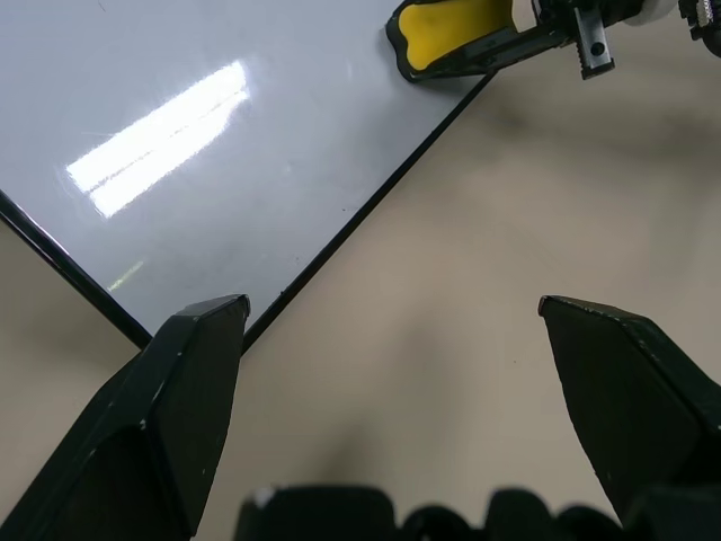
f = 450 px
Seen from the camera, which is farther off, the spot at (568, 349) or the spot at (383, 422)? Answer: I'd go with the spot at (383, 422).
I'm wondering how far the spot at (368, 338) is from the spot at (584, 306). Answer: Looks like 9.4 centimeters.
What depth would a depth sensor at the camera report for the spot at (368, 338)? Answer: The spot at (368, 338) sits about 17.0 centimeters away.
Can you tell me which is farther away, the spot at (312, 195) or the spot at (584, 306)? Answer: The spot at (312, 195) lies farther out.
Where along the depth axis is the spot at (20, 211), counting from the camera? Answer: 11.5 centimeters.
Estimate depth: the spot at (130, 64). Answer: The depth is 14.0 centimeters.
